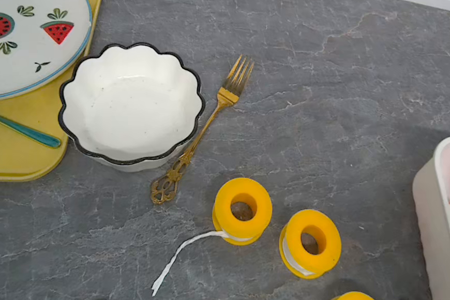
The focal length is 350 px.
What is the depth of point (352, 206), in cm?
39.9
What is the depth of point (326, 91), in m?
0.482
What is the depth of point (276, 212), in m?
0.374
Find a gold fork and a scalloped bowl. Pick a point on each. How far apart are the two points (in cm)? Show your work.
Gold fork: at (165, 185), depth: about 35.9 cm
Scalloped bowl: at (131, 100), depth: about 39.4 cm
Difference across the image: about 9.7 cm
Depth difference = 39.4 - 35.9 = 3.5 cm
Straight-line distance = sqrt(difference across the image^2 + depth difference^2) = sqrt(9.7^2 + 3.5^2) = 10.3 cm
